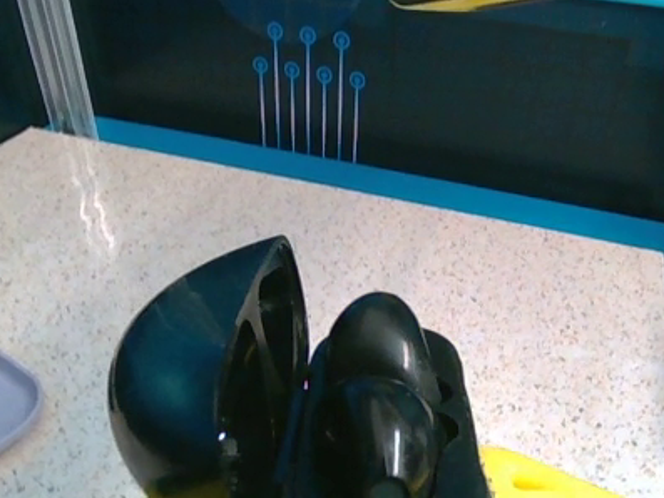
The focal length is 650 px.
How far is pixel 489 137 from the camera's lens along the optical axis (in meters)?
0.66

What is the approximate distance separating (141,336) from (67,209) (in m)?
0.62

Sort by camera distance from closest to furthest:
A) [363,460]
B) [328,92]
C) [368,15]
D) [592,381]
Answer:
[363,460], [592,381], [368,15], [328,92]

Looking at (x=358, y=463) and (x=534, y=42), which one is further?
(x=534, y=42)

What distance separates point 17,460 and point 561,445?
1.102ft

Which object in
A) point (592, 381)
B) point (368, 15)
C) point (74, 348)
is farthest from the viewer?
point (368, 15)

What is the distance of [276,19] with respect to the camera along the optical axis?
67.1 cm

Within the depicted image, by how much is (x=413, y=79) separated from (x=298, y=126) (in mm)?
148

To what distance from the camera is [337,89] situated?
0.69 m

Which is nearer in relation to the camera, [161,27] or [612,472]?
[612,472]

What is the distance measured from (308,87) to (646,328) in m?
0.41

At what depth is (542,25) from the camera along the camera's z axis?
57.8 centimetres

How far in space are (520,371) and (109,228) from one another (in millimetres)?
386

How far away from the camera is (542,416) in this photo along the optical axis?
426mm

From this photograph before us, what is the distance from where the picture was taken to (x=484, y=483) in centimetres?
6.2

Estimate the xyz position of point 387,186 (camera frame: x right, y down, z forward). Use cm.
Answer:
(5.9, -6.6, 68.8)

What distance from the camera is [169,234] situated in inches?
23.63

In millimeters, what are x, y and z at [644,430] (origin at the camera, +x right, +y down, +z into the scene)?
(206, 120, 414)

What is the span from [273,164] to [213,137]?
9.6 cm

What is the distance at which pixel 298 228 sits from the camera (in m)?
0.61

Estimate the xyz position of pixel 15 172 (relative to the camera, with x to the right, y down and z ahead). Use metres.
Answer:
(-0.326, -0.079, 0.694)

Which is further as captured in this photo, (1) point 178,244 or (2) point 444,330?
(1) point 178,244

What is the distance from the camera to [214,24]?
0.70m
